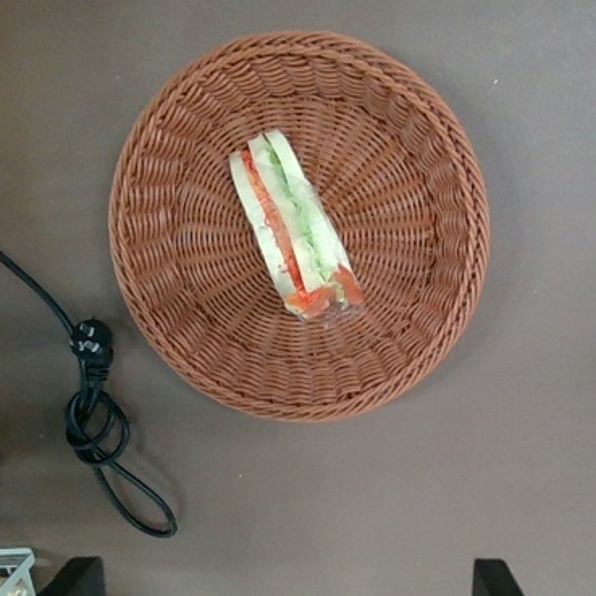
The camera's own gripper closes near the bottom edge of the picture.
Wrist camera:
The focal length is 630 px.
In this picture, the round reddish-brown basket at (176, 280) is left of the gripper or right?
=> Pretty sure it's left.
so is the plug left of the tool tip or what
(Y/N)
=> Y
Hey, is the sandwich within 0.2 m of your fingertips right now? (Y/N)
=> N
How far in front of the tool tip does the round reddish-brown basket sit along the gripper's pointing direction, ignoring sideways offset? Round it.
=> Close to 0.38 m.
What is the distance between the camera and the plug? Round it.
=> About 0.55 m.
The round reddish-brown basket: how far above or below the gripper axis, as the wrist camera sees it? Round it.
=> Move 0.06 m up.
